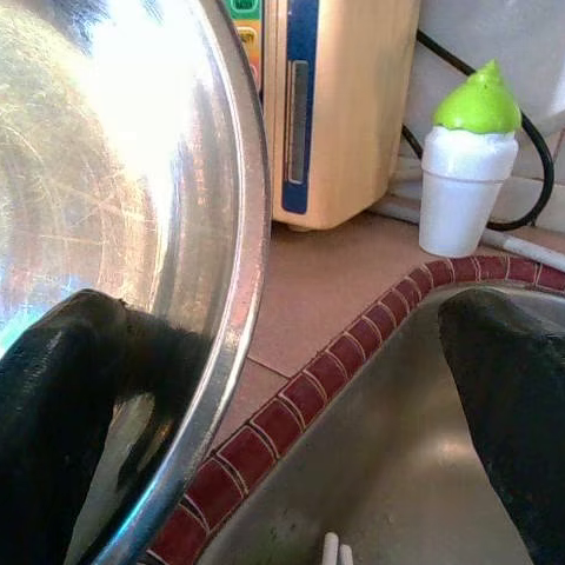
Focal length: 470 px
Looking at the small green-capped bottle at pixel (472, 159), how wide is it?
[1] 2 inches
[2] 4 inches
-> 1
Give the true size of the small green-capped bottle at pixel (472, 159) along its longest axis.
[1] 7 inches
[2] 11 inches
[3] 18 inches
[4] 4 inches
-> 4
